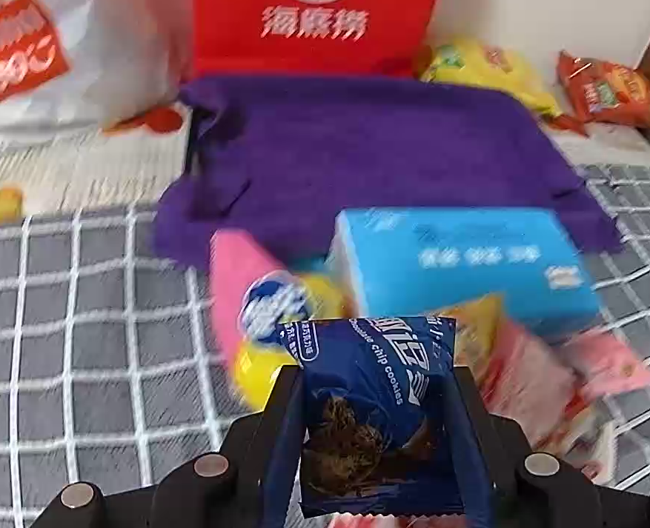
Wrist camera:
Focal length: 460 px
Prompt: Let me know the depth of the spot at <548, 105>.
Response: That's 48.3cm.

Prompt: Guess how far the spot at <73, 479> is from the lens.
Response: Looks like 19.9cm.

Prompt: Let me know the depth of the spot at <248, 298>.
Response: Depth: 21.6cm.

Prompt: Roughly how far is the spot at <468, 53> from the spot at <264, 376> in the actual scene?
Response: roughly 44.7cm

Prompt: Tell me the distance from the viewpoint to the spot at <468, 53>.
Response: 47.4cm.

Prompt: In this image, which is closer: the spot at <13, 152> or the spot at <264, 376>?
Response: I'd say the spot at <264, 376>.

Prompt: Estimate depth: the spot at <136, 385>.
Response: Maybe 24.2cm.

